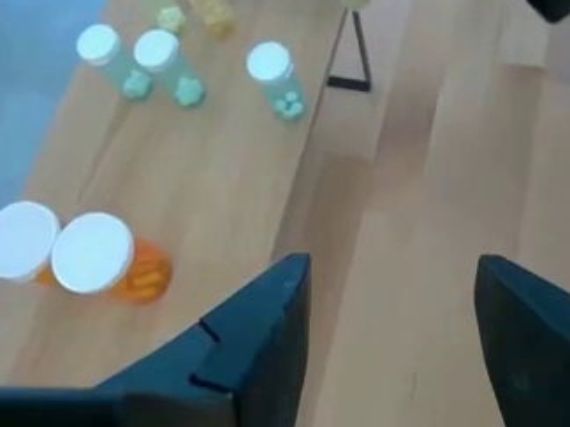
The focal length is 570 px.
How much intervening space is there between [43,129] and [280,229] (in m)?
1.428

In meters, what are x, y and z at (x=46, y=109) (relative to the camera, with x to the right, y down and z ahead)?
(-0.659, -0.291, 1.645)

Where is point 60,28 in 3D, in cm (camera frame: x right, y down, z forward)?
(-66.1, -55.1, 173.6)

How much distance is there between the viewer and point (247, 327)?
0.075 m

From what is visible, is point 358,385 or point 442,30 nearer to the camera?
point 358,385

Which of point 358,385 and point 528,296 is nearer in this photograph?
point 528,296

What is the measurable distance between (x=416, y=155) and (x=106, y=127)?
27.1 centimetres

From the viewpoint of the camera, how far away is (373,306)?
0.491 metres

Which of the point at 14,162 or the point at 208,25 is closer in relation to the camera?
the point at 208,25

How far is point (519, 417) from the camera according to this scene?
8.5cm

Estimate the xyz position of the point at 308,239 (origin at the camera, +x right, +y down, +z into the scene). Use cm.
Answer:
(2.3, 2.4, 52.4)

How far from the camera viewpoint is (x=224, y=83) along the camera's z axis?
418 millimetres

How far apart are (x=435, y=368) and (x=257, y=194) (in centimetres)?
21.4

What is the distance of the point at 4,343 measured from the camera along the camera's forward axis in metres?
0.391

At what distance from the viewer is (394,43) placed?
1.863 ft

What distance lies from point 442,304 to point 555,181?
0.151 m

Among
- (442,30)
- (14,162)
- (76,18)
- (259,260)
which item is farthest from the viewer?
(76,18)

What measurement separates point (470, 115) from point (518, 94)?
50 millimetres

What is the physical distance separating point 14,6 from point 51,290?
1.713 m

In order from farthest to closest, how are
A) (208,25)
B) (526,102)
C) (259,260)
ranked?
(526,102) → (208,25) → (259,260)

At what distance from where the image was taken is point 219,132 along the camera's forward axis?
407mm

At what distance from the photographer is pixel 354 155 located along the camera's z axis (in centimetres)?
54.0

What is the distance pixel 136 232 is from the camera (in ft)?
1.308
